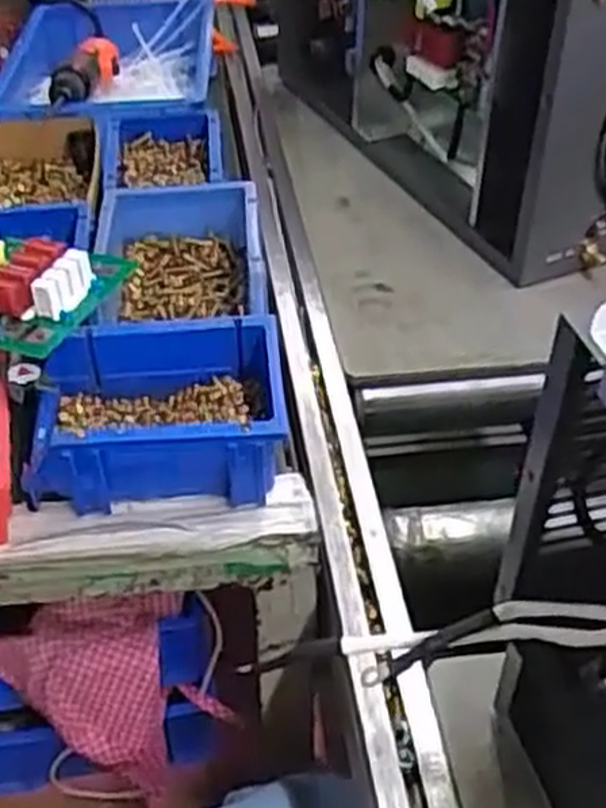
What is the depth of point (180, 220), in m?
0.690
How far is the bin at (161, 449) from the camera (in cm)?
61.0
